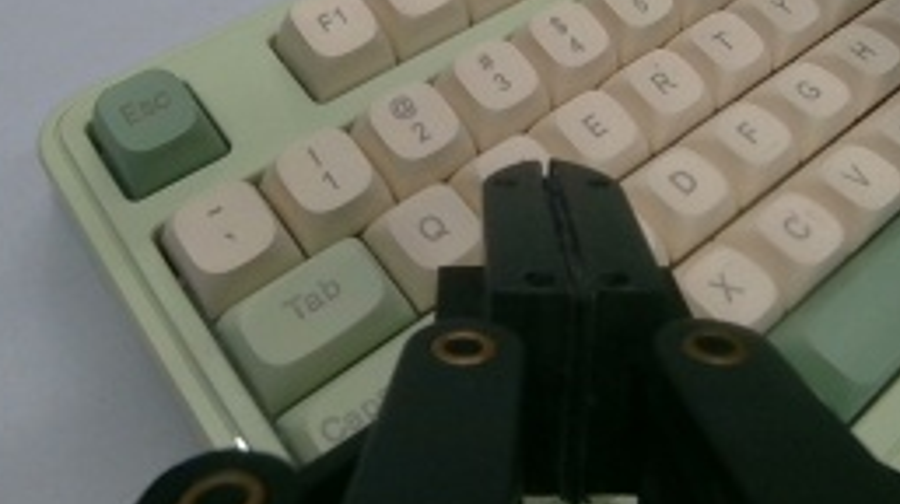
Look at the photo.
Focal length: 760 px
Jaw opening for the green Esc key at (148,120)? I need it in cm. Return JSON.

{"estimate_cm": 2.0}

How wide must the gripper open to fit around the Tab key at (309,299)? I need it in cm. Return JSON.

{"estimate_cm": 1.7}

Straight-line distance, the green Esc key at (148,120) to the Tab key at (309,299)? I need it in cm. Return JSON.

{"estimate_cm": 4.3}

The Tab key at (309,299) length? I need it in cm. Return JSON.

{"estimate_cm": 2.6}

